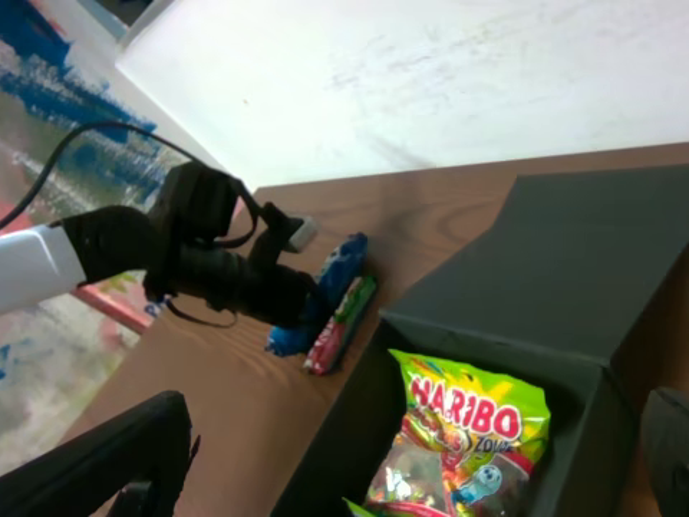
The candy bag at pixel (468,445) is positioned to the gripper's right.
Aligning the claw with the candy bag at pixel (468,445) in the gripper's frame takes 4.3 centimetres right and 20.2 centimetres down.
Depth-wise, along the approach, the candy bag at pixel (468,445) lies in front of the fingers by 18.6 centimetres.
